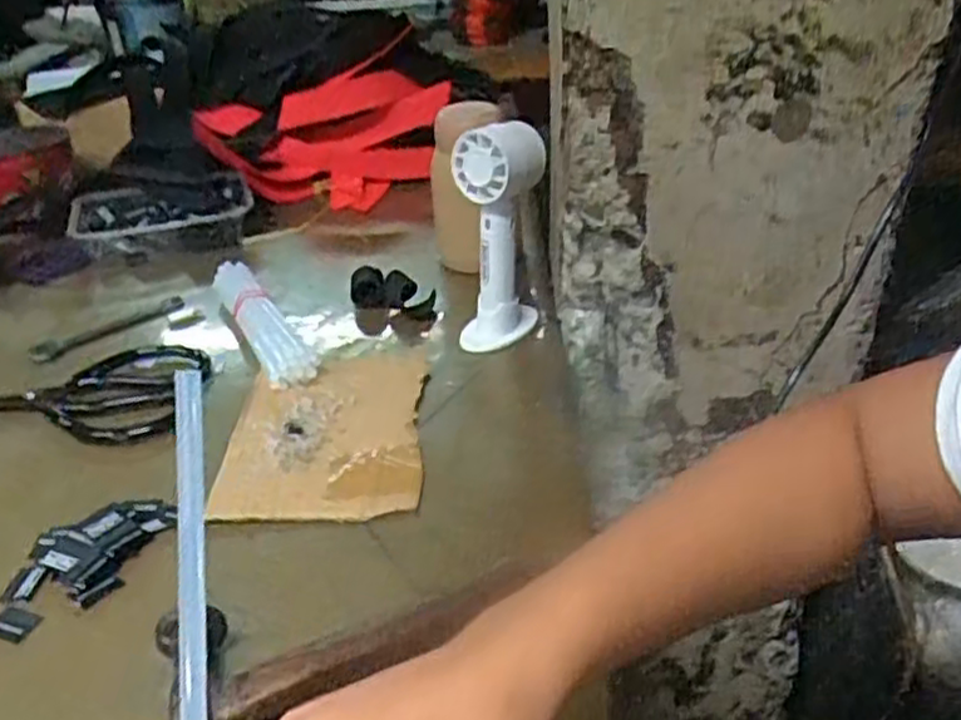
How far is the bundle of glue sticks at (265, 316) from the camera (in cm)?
66.7
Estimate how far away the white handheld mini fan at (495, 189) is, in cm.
63.3
